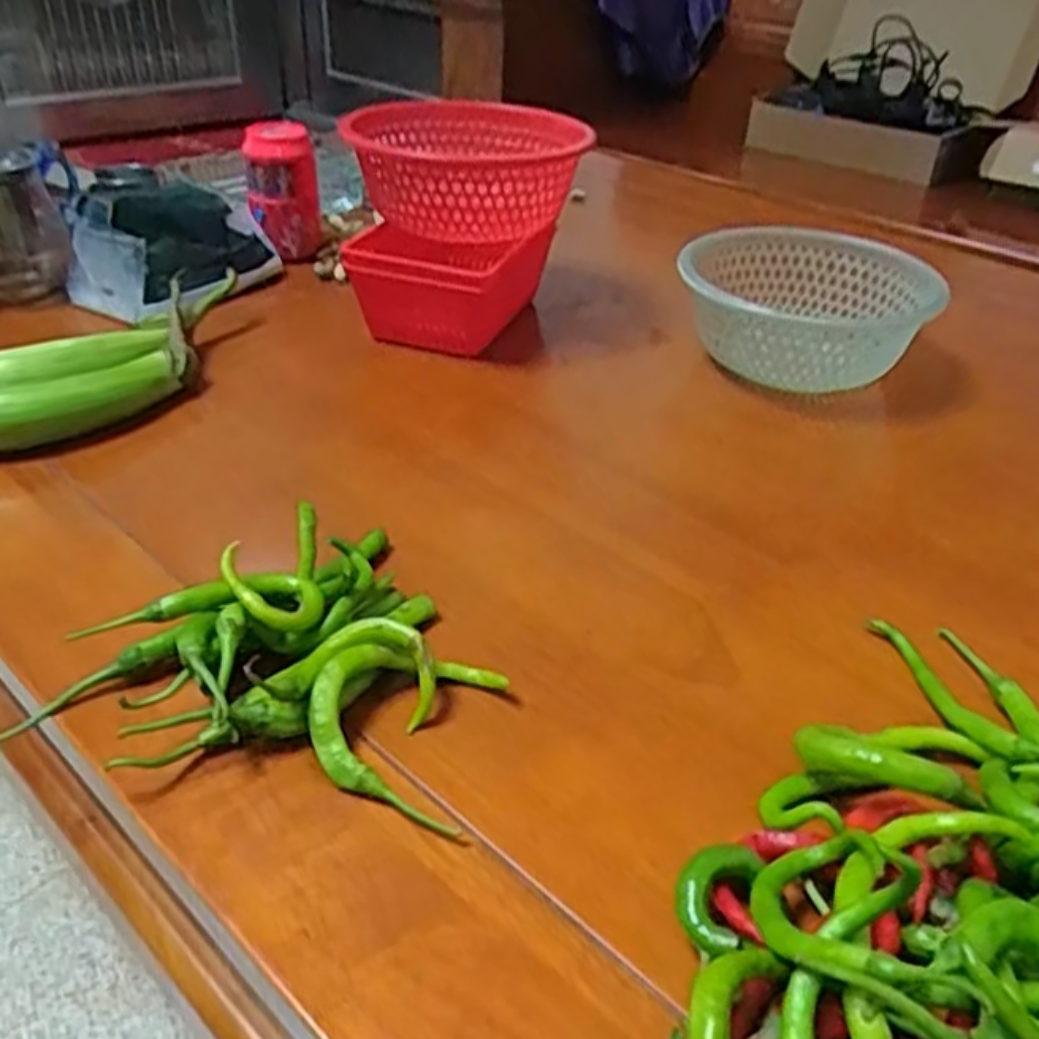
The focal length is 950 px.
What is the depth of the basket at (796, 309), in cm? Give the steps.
Edge pixels: (677, 272), (950, 299)
Real size ≈ 19.8 cm
Size in the image = √((950 - 677)² + (299 - 272)²) = 274 px
Depth = focal length · real size / size in the image = 950 · 19.8 / 274 = 68.6 cm
